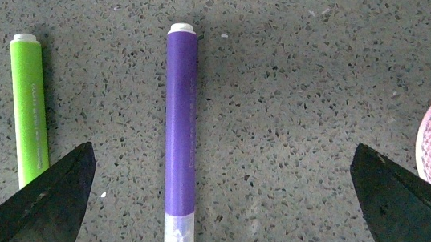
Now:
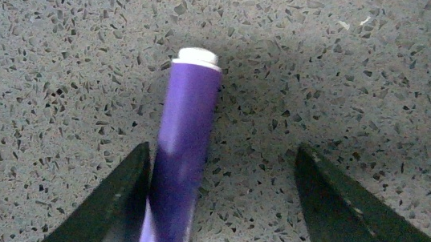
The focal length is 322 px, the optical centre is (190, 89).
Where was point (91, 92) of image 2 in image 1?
[153, 54]
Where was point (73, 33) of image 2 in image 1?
[141, 17]
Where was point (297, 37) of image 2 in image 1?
[282, 20]
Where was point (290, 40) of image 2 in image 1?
[278, 22]
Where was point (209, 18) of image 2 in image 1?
[228, 8]
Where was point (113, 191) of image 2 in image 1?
on the gripper
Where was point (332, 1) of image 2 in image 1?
out of view
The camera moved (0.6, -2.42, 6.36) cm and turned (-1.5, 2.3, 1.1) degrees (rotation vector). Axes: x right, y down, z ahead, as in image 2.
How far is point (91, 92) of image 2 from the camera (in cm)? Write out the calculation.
In image 1: (153, 54)
Lens distortion: small
Without the rotation = (153, 54) rotated by (1.5, -2.3, -1.1) degrees = (139, 46)
Disparity in x = 139 − 91 = 48 px
Pixels from centre = 139 − 190 = -51 px
Depth = (focal length × move right − pixels from centre × move ahead) / disparity = (322 × 0.6 − (-51) × 6.36) / 48 = (193.2 − (-324.36)) / 48 = 517.56 / 48 = 10.8 cm
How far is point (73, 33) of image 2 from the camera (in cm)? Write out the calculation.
In image 1: (141, 17)
Lens distortion: small
Without the rotation = (141, 17) rotated by (1.5, -2.3, -1.1) degrees = (126, 9)
Disparity in x = 126 − 73 = 53 px
Pixels from centre = 126 − 190 = -64 px
Depth = (focal length × move right − pixels from centre × move ahead) / disparity = (322 × 0.6 − (-64) × 6.36) / 53 = (193.2 − (-407.04)) / 53 = 600.24 / 53 = 11.3 cm
